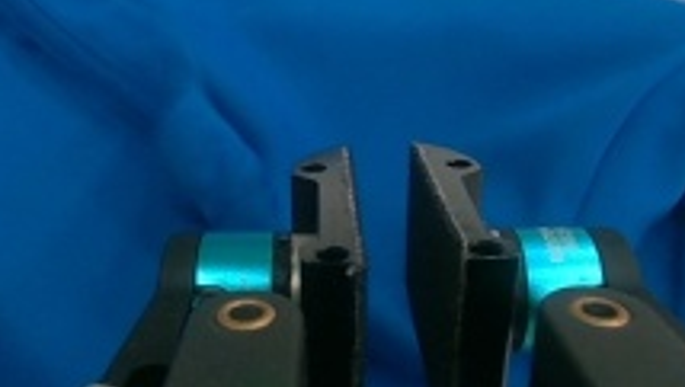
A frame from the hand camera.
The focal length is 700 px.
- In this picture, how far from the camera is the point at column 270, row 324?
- about 6.8 centimeters
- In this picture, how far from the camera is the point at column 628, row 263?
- about 8.3 centimeters
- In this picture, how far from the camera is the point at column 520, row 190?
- about 15.8 centimeters
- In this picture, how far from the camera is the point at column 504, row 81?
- about 17.5 centimeters
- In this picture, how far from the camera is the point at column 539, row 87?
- about 17.4 centimeters
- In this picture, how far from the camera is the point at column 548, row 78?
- about 17.5 centimeters
